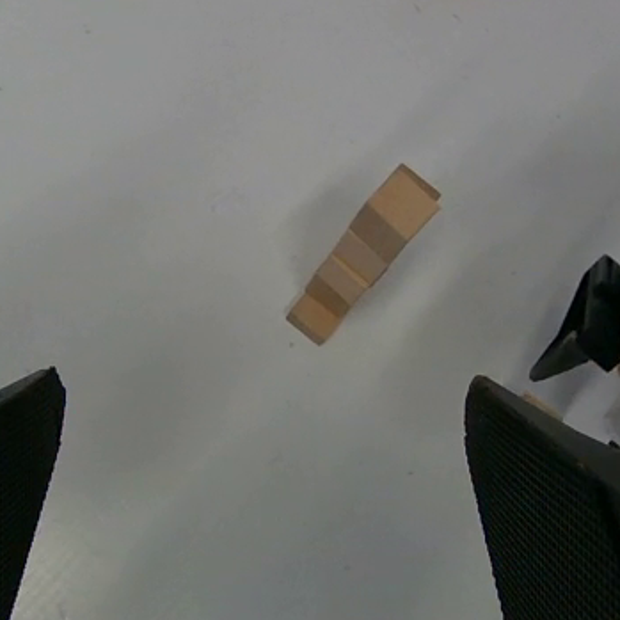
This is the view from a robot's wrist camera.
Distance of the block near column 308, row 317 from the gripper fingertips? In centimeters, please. Roughly 31 centimeters.
